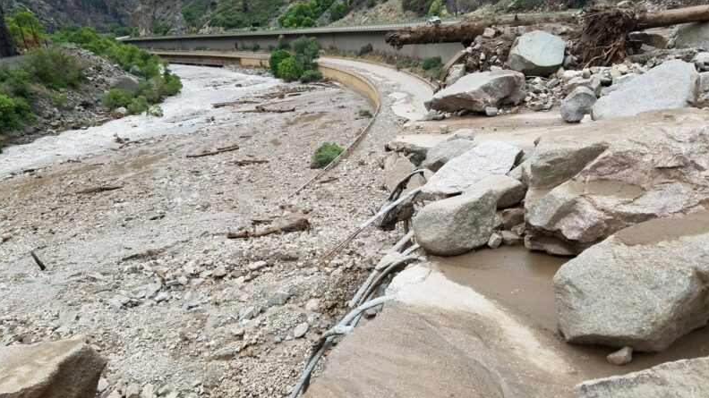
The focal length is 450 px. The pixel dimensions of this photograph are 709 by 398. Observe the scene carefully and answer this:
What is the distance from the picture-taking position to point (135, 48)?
43.8m

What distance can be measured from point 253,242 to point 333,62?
103 ft

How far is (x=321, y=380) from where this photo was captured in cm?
325

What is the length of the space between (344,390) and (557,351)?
5.06ft

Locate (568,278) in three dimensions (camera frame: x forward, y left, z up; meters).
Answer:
(3.10, -1.49, -0.55)

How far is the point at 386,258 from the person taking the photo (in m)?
5.14

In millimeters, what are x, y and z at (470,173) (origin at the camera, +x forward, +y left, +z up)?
(5707, -1480, 320)

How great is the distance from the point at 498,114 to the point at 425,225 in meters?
6.55

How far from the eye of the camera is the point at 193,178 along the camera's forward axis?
13.8m

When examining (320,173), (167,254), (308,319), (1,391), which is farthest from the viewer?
(320,173)

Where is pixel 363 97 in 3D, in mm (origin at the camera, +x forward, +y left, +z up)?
(25882, -489, 5861)

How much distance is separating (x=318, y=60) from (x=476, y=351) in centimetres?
3838

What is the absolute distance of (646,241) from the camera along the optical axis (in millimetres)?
2967

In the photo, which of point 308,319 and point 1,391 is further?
point 308,319

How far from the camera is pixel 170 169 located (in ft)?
49.7

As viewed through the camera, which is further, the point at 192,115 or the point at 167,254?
the point at 192,115

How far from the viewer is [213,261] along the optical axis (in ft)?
25.7

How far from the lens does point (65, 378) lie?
188 inches

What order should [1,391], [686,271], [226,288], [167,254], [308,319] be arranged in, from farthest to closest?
[167,254] > [226,288] > [308,319] > [1,391] > [686,271]

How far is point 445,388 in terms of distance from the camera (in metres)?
3.02

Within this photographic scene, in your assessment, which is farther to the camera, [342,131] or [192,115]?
[192,115]

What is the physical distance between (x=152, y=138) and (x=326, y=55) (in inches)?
1027

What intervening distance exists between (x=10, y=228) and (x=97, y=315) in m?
6.65
